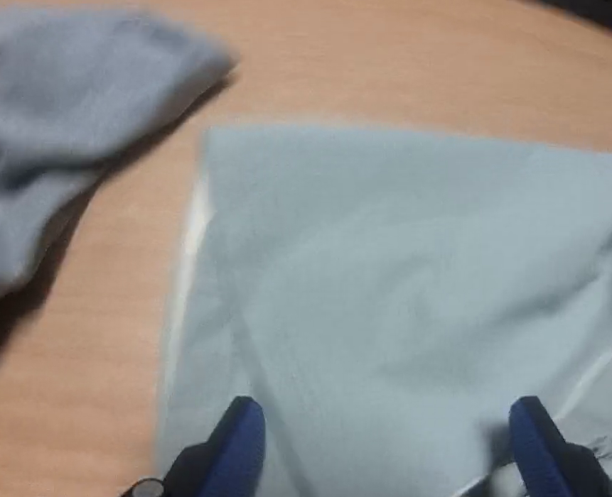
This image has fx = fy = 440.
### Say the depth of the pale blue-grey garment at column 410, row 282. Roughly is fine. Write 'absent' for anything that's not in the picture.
roughly 15 cm

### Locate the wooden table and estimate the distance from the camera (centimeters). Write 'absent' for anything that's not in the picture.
column 459, row 62, 22 cm

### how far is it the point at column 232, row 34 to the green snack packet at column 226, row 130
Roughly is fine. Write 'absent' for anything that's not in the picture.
absent

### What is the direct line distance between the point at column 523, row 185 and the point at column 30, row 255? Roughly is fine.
roughly 20 cm

